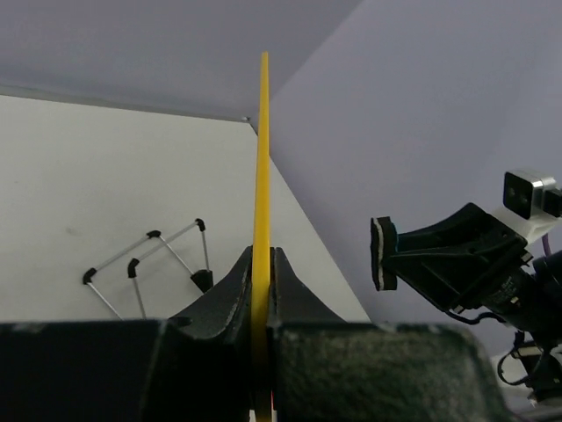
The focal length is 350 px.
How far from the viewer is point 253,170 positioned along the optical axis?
36.98 inches

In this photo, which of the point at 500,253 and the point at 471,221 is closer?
the point at 500,253

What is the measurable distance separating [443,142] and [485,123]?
9.2 centimetres

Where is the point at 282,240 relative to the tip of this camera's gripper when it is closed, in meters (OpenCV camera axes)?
(0.013, 0.046, 0.706)

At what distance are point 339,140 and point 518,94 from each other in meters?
0.419

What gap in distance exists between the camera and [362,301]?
990 mm

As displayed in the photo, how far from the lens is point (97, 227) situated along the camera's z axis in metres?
0.540

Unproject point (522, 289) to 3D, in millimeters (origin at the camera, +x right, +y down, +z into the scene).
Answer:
(251, 77, 352)

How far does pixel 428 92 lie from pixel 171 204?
0.645m

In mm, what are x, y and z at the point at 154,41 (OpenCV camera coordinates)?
(-241, -335, 663)

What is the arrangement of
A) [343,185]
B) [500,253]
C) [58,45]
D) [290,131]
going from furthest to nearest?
[290,131]
[343,185]
[58,45]
[500,253]

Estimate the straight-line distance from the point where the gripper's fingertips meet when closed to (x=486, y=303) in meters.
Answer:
0.316

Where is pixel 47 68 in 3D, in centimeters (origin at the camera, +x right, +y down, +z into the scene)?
(-40.5, -25.6, 59.6)

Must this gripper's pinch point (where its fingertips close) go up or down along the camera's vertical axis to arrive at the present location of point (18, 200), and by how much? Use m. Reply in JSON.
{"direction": "up", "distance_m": 0.038}

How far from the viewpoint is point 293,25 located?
82.4 cm

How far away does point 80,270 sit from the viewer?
0.486m

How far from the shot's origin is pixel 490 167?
0.768m

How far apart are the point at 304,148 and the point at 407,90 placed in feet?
1.059

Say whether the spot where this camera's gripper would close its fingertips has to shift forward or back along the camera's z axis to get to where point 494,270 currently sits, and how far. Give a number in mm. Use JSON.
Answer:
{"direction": "forward", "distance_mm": 173}

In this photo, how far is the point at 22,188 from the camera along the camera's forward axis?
0.493 metres

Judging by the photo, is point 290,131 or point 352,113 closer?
point 352,113

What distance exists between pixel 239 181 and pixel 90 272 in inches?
17.48

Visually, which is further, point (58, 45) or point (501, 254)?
point (58, 45)

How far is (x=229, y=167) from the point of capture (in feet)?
2.861

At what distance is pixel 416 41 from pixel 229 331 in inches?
36.78

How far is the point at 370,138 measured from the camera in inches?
35.97

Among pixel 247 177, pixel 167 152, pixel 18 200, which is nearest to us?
pixel 18 200
